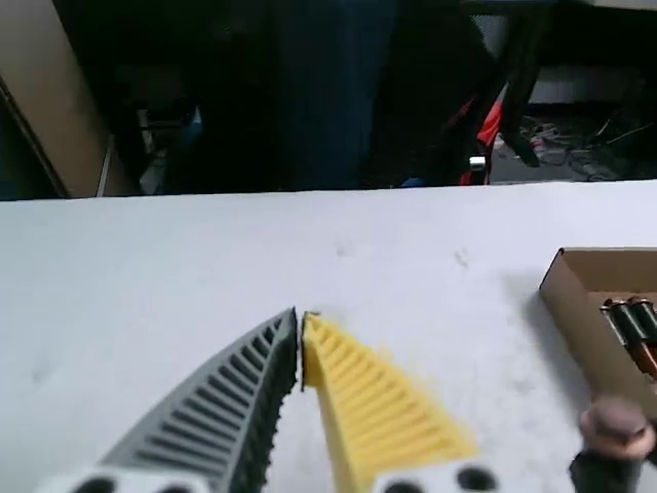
1. How far is pixel <7, 365> located from pixel <151, 372>? In inches, please. Format: JSON
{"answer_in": 3.9}
2. Distance from the cardboard box at <575, 288> to pixel <280, 379>? In inches, please. Format: JSON
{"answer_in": 12.1}
3. How far are pixel <567, 232> and pixel <35, 253> from each other? In inches, please. Format: JSON
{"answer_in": 19.7}
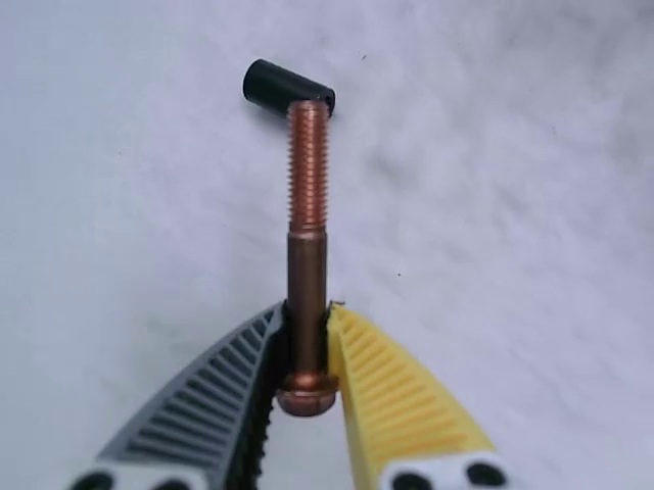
4. How far is pixel <328, 365> located from the held bolt at <307, 204>? In inches, please. Format: JSON
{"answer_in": 1.7}
5. Distance from pixel <524, 304> to pixel <56, 92>? In inches, please. Format: JSON
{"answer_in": 9.8}
6. How far are pixel <549, 334> and pixel <579, 95> from each other? In inches, please. Format: JSON
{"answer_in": 3.4}
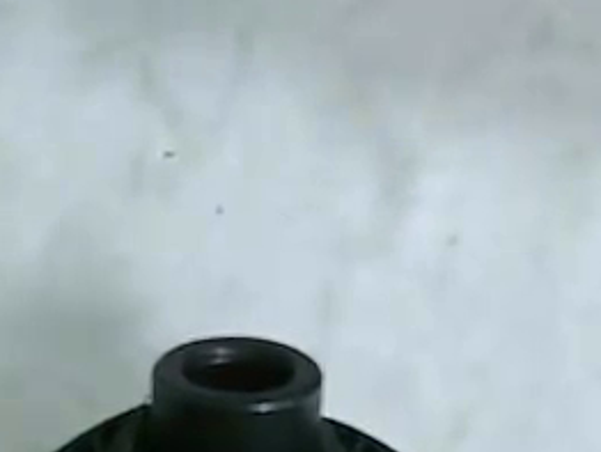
7. How far is pixel <104, 65> located from pixel <115, 269>? In inches, please. Format: JSON
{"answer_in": 1.2}
8. Distance from pixel <67, 205> to pixel <492, 186>? In inches, please. Format: JSON
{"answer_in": 2.4}
9. How far are pixel <521, 329> and pixel <544, 269> from each other? In inches, please. Format: JSON
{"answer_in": 0.4}
